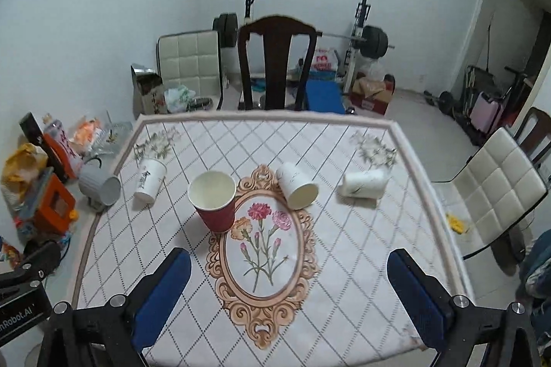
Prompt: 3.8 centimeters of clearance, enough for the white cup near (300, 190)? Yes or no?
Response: No

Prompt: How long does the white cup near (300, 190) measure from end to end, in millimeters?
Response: 104 millimeters

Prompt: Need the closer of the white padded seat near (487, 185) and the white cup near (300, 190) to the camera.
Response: The white cup

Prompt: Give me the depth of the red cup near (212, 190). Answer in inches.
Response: 16.2 inches

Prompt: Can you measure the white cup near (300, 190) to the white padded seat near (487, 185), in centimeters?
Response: 96.2 centimeters

